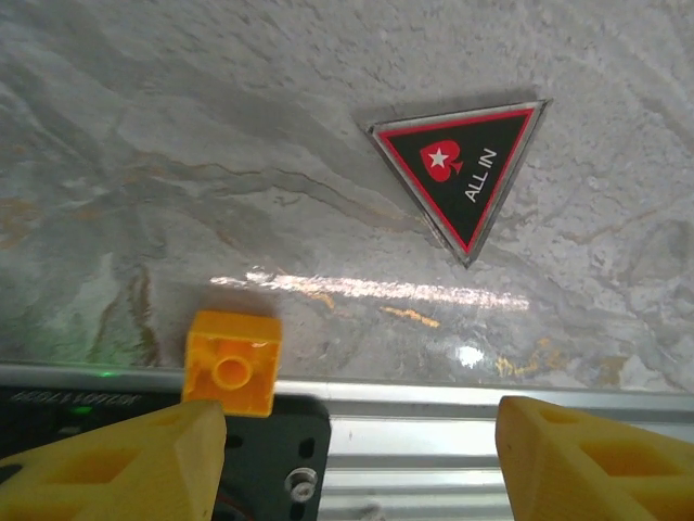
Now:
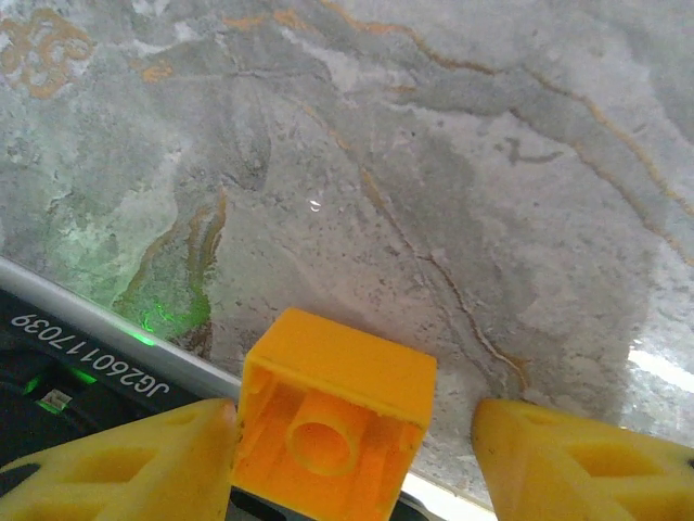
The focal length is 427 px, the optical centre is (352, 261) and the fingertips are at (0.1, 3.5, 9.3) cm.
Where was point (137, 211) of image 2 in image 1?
[91, 293]
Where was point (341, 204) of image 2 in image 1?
[212, 250]
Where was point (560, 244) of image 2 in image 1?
[318, 235]
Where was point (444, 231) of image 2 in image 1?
[266, 247]
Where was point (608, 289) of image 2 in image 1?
[345, 247]
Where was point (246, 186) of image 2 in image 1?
[157, 257]
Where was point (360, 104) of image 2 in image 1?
[205, 201]
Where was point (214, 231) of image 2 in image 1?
[144, 288]
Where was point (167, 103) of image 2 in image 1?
[97, 228]
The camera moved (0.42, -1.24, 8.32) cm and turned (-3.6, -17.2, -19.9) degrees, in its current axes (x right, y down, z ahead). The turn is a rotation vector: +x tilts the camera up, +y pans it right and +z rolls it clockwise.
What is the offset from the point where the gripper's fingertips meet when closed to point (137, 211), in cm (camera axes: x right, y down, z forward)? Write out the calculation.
Same point in image 1: (91, 293)
Lens distortion: small
With the camera's turn undone = (91, 293) rotated by (3.6, 17.2, 19.9) degrees = (249, 205)
Parallax in x = 249 - 137 = 112 px
Pixels from centre = 249 - 352 = -103 px
Depth = (focal length * move right - pixels from centre * move ahead) / parallax = (427 * 0.42 - (-103) * 8.32) / 112 = (179.34 - (-856.96)) / 112 = 1036.3 / 112 = 9.3 cm
Right of the camera = (x - centre x) * depth / focal length = (137 - 352) * 9.3 / 427 = -4.7 cm
Down from the camera = (y - centre y) * depth / focal length = (211 - 261) * 9.3 / 427 = -1.1 cm
Offset = (right, down, depth) - fingertips = (-4.7, -1.1, 9.3) - (0.1, 3.5, 9.3) = (-4.8, -4.6, 0.0) cm
Between the fingers? no
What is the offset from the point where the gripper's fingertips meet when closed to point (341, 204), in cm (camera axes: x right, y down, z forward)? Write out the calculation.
Same point in image 1: (212, 250)
Lens distortion: small
With the camera's turn undone = (212, 250) rotated by (3.6, 17.2, 19.9) degrees = (358, 201)
Parallax in x = 358 - 341 = 17 px
Pixels from centre = 358 - 352 = 6 px
Depth = (focal length * move right - pixels from centre * move ahead) / parallax = (427 * 0.42 - 6 * 8.32) / 17 = (179.34 - 49.92) / 17 = 129.42 / 17 = 7.6 cm
Right of the camera = (x - centre x) * depth / focal length = (341 - 352) * 7.6 / 427 = -0.2 cm
Down from the camera = (y - centre y) * depth / focal length = (204 - 261) * 7.6 / 427 = -1.0 cm
Offset = (right, down, depth) - fingertips = (-0.2, -1.0, 7.6) - (0.1, 3.5, 9.3) = (-0.3, -4.5, -1.7) cm
Between the fingers? no
